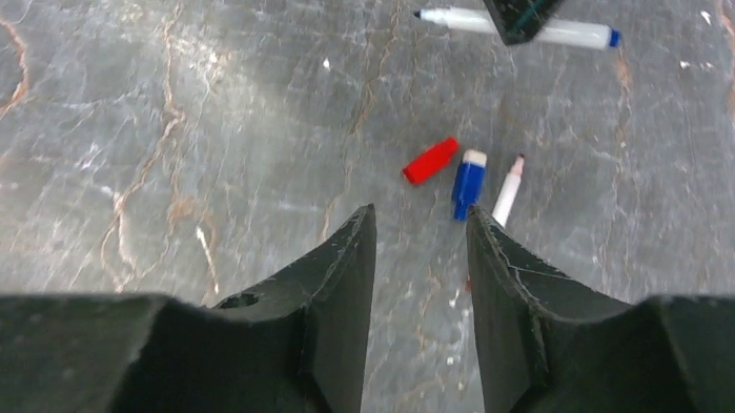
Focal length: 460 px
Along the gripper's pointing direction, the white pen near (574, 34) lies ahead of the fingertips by 3.0 inches.
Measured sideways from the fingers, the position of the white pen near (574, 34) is 2.5 inches to the right.
